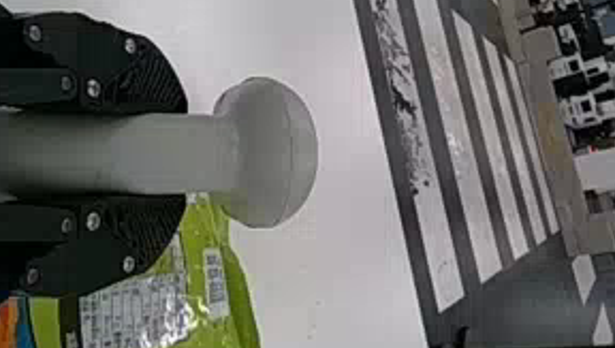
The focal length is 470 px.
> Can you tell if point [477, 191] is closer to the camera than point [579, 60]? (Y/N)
Y
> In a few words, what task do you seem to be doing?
Holding or moving a grey round-ended object
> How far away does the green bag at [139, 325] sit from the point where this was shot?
Roughly 0.24m
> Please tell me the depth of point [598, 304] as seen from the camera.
Roughly 6.89m
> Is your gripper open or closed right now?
It is closed around a grey handle.
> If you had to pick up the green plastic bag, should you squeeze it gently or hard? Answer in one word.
Gently
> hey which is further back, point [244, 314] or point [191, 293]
Point [244, 314]
